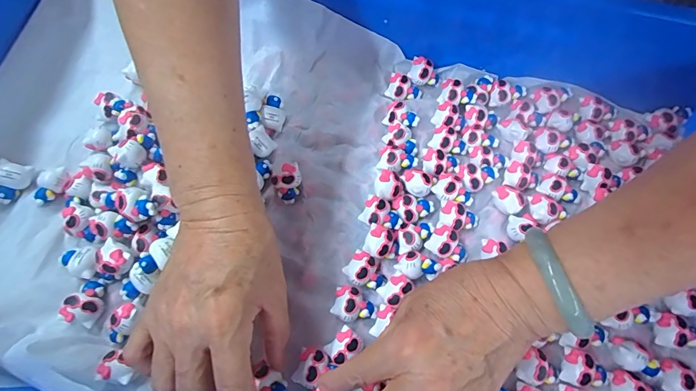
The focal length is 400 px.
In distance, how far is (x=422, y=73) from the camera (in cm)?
39.4

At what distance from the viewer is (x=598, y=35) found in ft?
1.416

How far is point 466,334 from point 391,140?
0.199 m

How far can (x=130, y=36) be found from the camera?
0.784 ft

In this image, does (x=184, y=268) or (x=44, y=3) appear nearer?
(x=184, y=268)

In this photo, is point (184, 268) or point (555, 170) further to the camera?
point (555, 170)

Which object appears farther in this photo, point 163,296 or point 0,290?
point 0,290

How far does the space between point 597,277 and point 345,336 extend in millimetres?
168

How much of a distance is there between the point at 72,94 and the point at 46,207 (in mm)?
115

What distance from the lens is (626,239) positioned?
0.675 ft

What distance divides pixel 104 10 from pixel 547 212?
0.455m

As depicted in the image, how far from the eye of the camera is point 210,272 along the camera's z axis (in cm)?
23.1

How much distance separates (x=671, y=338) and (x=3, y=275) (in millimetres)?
505

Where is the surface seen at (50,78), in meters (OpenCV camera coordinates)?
(-0.272, -0.107, 0.365)

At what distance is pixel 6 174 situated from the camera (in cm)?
32.5

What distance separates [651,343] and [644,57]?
282 mm

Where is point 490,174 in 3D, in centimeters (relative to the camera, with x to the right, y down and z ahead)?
(12.6, -1.9, 35.3)

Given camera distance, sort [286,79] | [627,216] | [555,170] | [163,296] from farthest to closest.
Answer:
1. [286,79]
2. [555,170]
3. [163,296]
4. [627,216]

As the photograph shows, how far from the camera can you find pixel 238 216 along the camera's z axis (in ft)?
0.807

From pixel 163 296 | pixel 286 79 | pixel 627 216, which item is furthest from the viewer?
pixel 286 79

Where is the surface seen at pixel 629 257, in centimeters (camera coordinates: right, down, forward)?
(14.3, 3.2, 20.4)

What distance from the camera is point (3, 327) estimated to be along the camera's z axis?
288 millimetres

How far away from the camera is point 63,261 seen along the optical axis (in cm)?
31.0
